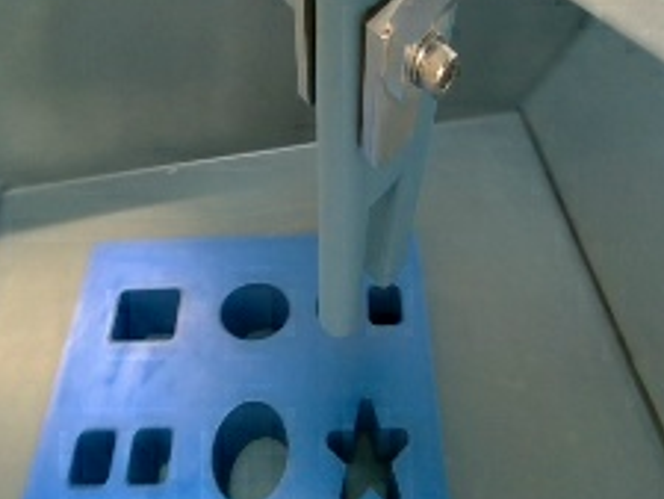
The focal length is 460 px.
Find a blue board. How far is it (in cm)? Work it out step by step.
Pixel: (187, 355)
Edges: (54, 404), (435, 404)
Size in the image = 435 - 54 = 381 px
True size ≈ 22.3 cm
Distance from the camera = focal length · true size / size in the image = 460 · 22.3 / 381 = 26.9 cm
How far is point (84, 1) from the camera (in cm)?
35.0
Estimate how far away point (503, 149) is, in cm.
42.8
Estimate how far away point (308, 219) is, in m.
0.393
